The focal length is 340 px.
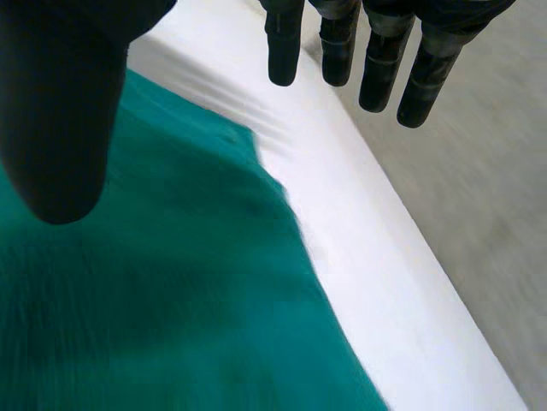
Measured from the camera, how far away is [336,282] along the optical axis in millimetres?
299

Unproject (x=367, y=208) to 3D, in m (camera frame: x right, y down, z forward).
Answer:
(0.136, 0.008, 0.474)

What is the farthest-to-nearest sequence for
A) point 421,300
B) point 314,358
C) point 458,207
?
1. point 458,207
2. point 421,300
3. point 314,358

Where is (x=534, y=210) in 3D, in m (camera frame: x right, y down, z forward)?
(0.402, 0.011, 0.507)

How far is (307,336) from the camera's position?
0.227 m

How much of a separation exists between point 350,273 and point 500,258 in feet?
1.142

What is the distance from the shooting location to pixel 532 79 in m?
0.533

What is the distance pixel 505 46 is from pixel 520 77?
0.213 feet

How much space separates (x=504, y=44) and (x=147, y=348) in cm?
70.0

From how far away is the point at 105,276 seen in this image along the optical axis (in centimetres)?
15.7

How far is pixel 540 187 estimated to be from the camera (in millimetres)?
505

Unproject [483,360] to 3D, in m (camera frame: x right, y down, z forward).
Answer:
(0.292, 0.217, 0.457)

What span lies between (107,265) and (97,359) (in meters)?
0.043

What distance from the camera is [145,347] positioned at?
15.1 cm

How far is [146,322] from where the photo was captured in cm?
15.8

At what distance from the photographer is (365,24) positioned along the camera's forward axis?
76.5 cm

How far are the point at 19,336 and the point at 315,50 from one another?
34.02 inches

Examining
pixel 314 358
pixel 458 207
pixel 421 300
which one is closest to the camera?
pixel 314 358

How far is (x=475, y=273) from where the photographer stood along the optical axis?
0.547m

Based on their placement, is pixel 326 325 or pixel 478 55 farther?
pixel 478 55

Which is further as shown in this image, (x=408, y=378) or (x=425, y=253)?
(x=425, y=253)

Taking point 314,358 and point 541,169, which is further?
point 541,169
